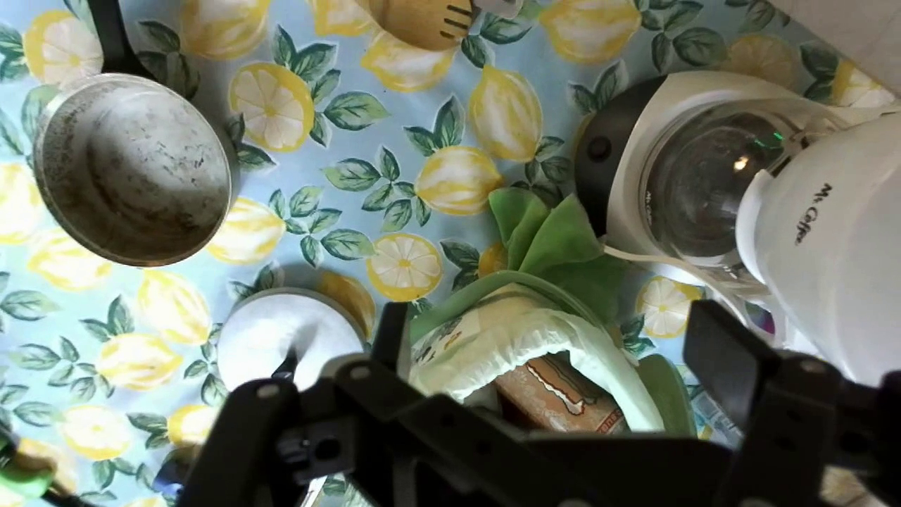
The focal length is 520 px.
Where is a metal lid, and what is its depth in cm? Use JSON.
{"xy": [268, 337], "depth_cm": 52.8}
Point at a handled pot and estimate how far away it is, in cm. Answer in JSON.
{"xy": [134, 169], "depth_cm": 48.9}
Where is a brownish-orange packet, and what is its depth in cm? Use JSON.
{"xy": [555, 402], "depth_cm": 41.9}
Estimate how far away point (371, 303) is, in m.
0.544
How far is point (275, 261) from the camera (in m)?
0.526
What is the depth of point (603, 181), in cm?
47.6
